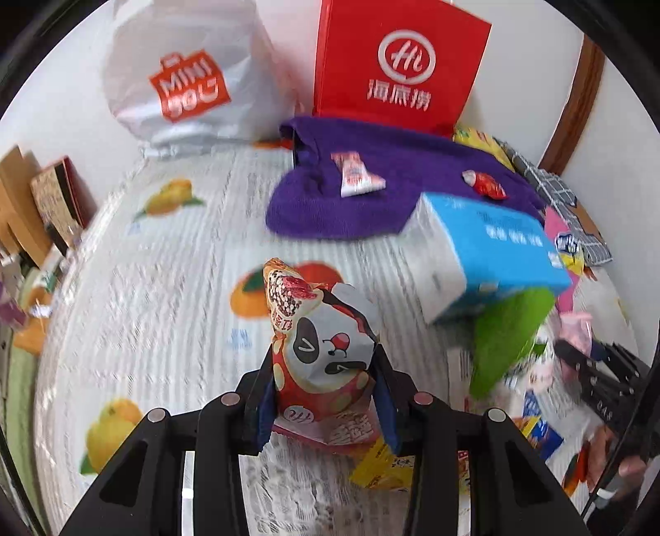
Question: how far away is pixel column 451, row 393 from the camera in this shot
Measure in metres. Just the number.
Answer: 0.144

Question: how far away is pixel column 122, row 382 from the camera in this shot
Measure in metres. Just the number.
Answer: 0.121

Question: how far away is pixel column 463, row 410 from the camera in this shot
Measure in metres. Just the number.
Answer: 0.138

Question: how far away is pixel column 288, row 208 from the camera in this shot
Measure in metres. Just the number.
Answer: 0.188

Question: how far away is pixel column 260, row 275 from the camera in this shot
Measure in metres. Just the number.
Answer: 0.182

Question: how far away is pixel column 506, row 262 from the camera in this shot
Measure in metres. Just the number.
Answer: 0.142

